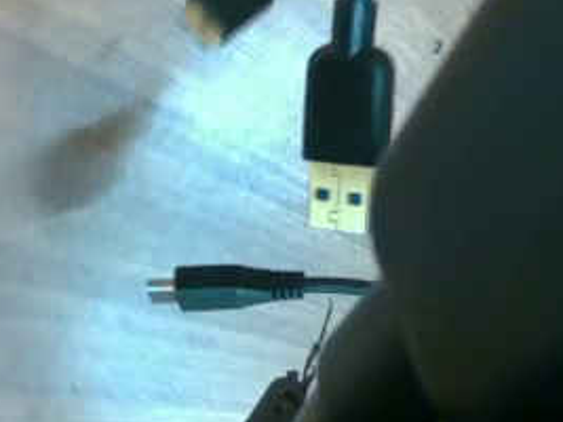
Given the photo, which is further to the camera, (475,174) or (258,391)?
(258,391)

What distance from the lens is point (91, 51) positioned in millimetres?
212

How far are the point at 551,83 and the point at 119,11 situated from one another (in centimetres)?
18.4

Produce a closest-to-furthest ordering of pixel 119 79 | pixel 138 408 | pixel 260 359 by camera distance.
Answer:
pixel 119 79 < pixel 138 408 < pixel 260 359

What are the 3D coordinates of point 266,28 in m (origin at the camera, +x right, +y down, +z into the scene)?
(-0.005, -0.065, 0.242)

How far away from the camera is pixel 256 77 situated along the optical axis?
0.823 feet

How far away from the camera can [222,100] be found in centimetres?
24.9

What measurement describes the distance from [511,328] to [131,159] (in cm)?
20.6

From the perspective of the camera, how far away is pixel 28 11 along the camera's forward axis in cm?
19.6

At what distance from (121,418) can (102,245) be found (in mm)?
101

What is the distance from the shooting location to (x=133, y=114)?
0.232 metres

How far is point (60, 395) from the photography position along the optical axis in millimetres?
287

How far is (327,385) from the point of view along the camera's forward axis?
0.069 metres

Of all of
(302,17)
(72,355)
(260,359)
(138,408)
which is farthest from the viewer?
(260,359)

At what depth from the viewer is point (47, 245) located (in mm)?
244

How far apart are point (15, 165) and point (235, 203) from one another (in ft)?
0.290

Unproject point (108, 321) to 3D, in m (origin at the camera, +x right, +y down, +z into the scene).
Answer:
(-0.067, 0.043, 0.280)

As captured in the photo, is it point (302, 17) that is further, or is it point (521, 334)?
point (302, 17)

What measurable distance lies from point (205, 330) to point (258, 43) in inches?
5.36

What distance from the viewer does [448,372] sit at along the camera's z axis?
5.3 cm

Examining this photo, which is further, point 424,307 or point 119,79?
point 119,79

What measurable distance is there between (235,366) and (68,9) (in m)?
0.199

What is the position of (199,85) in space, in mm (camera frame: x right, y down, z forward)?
(-28, -44, 240)
